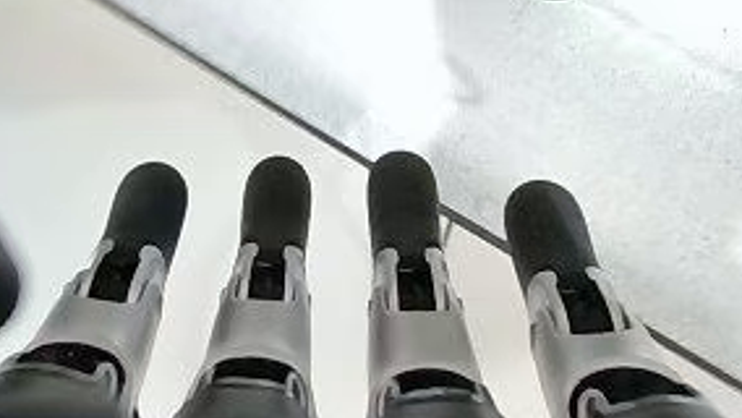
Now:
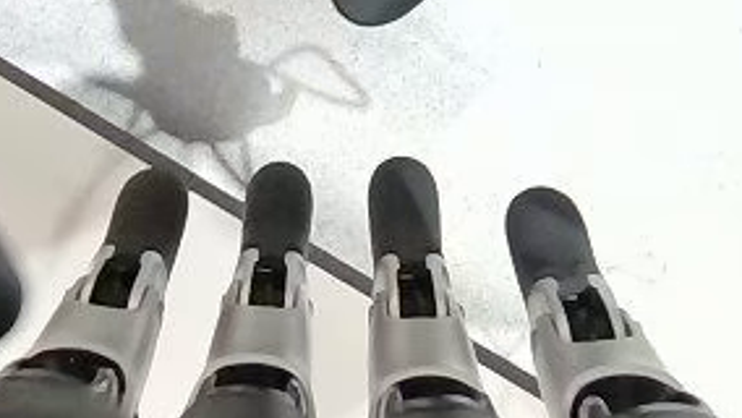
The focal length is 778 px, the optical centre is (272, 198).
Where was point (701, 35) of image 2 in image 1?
out of view
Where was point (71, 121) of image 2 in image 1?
[235, 91]
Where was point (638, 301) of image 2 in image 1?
out of view
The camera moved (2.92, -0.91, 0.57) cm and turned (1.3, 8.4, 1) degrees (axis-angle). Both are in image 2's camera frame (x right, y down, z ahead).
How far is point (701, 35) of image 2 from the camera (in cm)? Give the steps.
Match in image 1: out of view, so can't triangulate
Estimated depth ≈ 50.7 cm
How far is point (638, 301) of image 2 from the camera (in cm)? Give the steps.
Match in image 1: out of view, so can't triangulate
Estimated depth ≈ 54.7 cm
